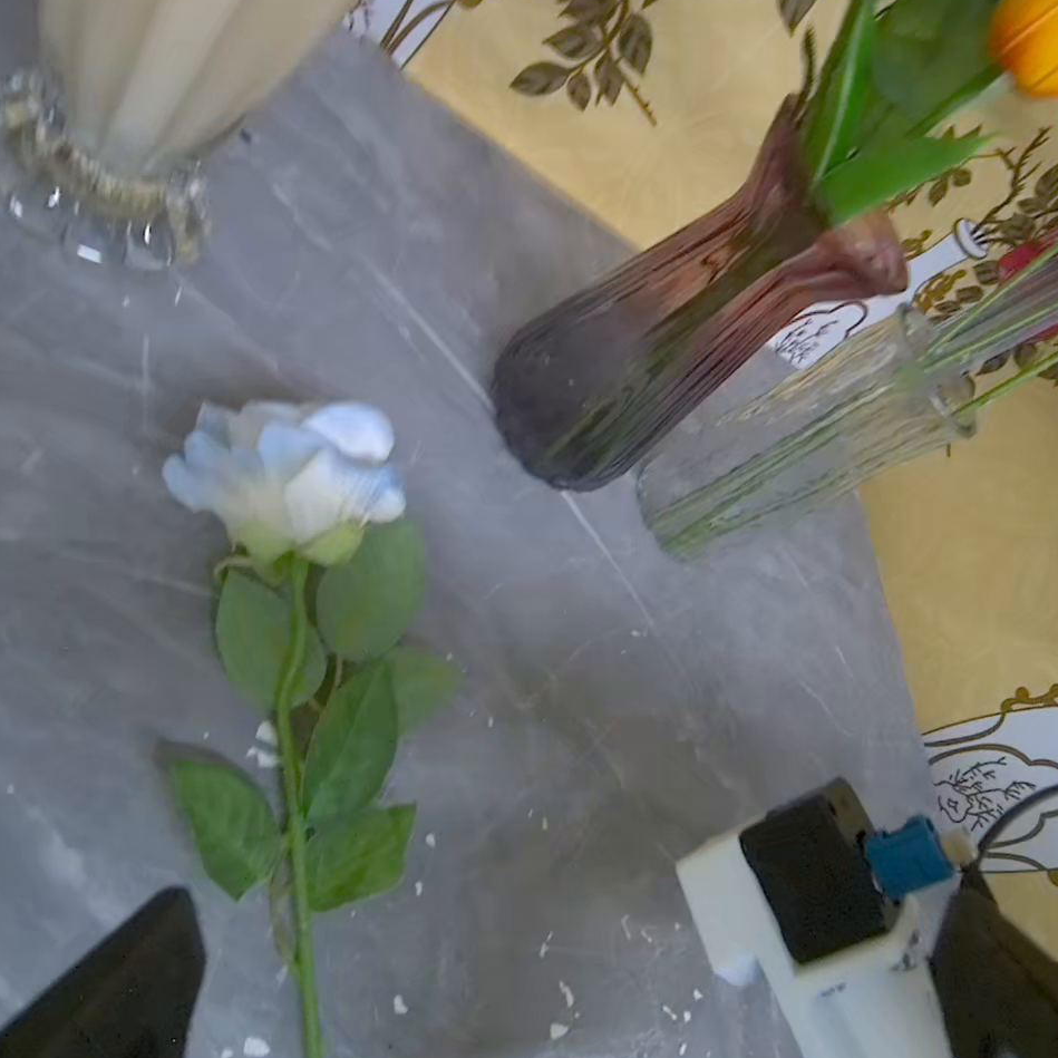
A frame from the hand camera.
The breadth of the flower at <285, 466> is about 54 millimeters.
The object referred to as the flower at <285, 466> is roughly 87 millimeters long.
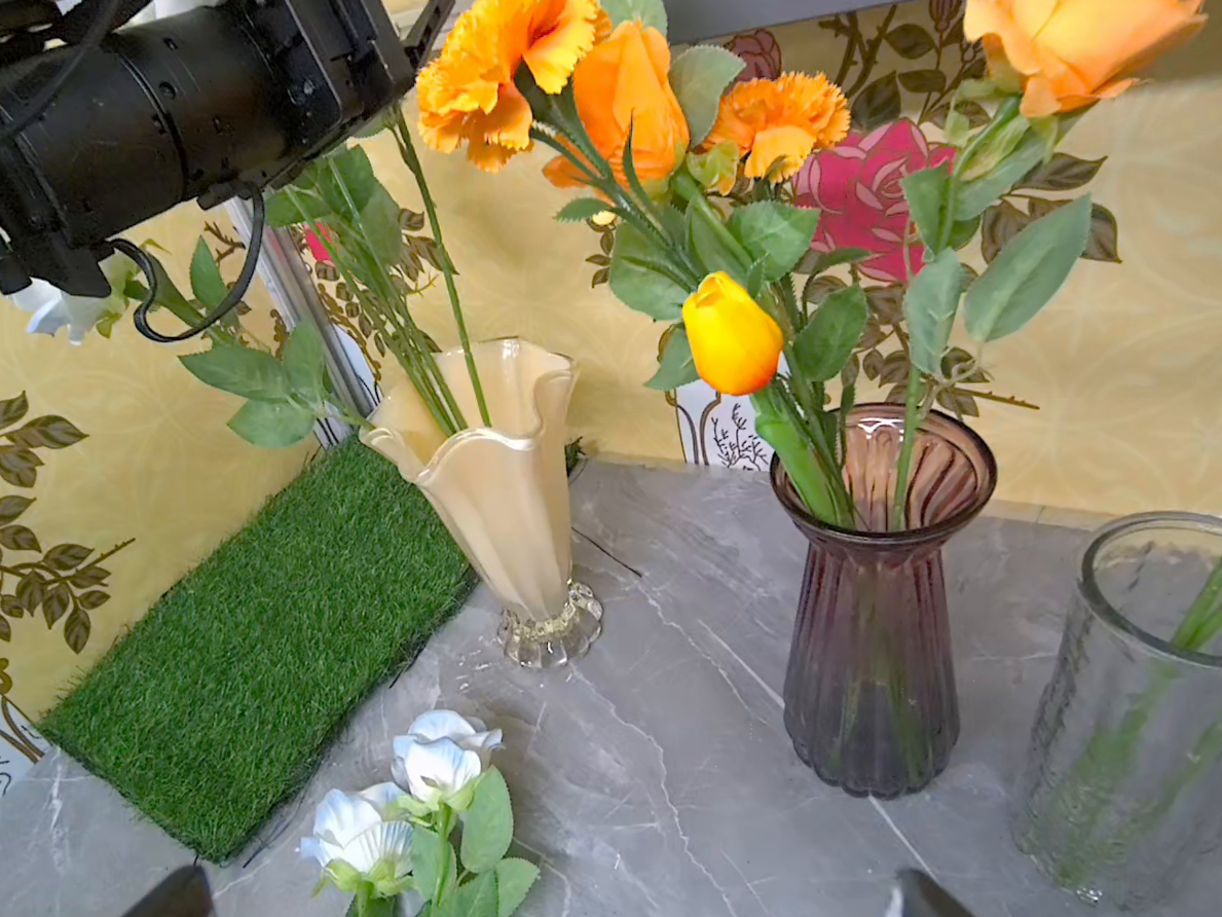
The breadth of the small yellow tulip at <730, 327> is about 42 millimeters.
